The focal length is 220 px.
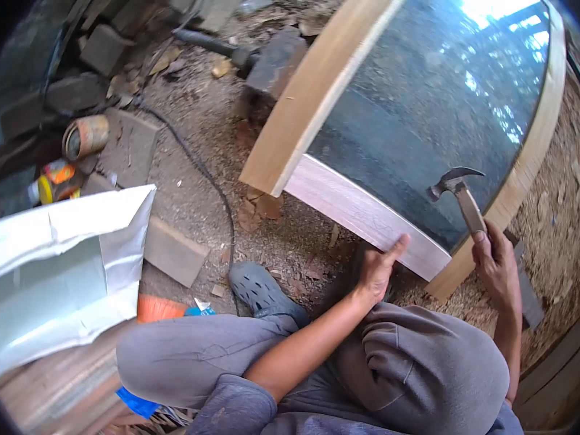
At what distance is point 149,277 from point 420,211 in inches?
33.02

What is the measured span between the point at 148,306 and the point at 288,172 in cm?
72.5

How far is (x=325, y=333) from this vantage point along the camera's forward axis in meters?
0.32

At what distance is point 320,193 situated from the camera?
1.186 feet

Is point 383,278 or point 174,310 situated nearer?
point 383,278

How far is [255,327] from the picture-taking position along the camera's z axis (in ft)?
1.46

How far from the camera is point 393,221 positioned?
0.35 m

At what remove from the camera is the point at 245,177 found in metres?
0.38

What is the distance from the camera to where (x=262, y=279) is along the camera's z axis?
0.54 meters

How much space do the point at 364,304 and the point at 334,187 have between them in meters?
0.20

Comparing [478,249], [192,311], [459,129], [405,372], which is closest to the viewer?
[405,372]

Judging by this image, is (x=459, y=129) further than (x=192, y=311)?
No

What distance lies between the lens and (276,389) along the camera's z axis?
0.28 meters

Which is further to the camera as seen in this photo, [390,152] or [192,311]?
[192,311]

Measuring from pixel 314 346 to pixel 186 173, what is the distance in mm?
478

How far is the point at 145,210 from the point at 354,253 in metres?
0.50

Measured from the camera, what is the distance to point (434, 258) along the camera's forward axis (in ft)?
1.17

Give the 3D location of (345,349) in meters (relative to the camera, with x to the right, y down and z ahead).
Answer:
(0.099, 0.235, 0.341)

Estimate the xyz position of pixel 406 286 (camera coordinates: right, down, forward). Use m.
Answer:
(0.296, 0.173, 0.492)

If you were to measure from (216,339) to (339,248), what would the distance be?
1.068 ft

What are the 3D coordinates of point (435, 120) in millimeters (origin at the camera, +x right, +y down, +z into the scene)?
(296, -203, 352)

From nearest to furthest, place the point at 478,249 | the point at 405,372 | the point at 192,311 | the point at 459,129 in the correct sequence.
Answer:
the point at 405,372
the point at 478,249
the point at 459,129
the point at 192,311

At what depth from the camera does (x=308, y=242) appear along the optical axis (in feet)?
1.69
